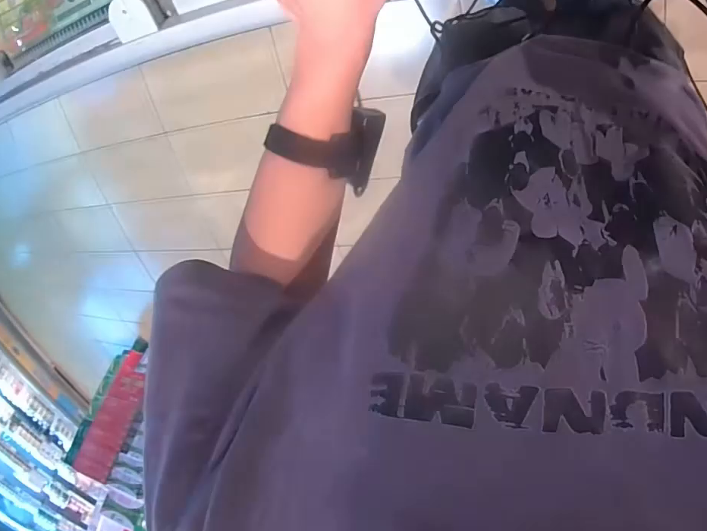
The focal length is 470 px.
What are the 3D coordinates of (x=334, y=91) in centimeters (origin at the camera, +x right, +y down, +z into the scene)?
(-1.8, -13.0, 33.7)

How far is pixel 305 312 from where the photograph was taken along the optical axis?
0.286 meters

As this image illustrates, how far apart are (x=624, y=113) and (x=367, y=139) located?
23.2cm

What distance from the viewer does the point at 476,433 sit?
0.177 meters

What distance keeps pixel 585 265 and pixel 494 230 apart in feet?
0.180

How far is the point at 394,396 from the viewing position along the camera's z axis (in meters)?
0.201

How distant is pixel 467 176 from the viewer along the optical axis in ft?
0.956

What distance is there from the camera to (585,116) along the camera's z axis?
33.7 centimetres

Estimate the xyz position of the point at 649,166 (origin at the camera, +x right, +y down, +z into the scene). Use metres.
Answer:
(0.213, -0.069, 0.284)

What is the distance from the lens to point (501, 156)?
0.971 ft

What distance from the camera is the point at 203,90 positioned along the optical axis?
71.06 inches

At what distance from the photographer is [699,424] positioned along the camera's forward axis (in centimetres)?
14.4

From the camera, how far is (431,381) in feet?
0.653

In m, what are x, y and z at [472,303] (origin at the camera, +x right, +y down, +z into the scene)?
(0.057, 0.019, 0.219)
